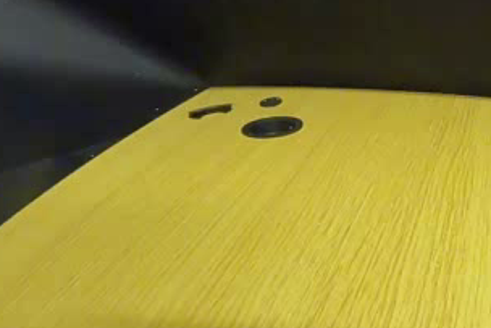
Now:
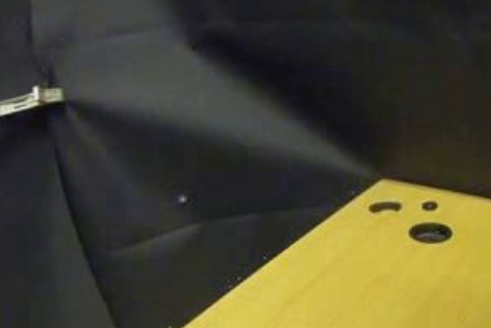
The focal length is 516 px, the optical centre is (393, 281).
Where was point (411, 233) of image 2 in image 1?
[244, 130]
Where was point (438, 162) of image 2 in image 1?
[279, 53]
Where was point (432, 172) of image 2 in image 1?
[272, 67]
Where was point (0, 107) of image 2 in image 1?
out of view
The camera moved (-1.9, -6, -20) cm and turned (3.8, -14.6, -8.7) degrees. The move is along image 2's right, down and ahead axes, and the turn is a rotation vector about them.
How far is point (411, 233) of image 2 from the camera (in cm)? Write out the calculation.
Same point in image 1: (244, 130)
Lens distortion: too large to triangulate
Depth by eye ~ 65.8 cm
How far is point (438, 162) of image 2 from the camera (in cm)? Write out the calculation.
Same point in image 1: (279, 53)
Lens distortion: too large to triangulate
Depth by eye ~ 68.8 cm
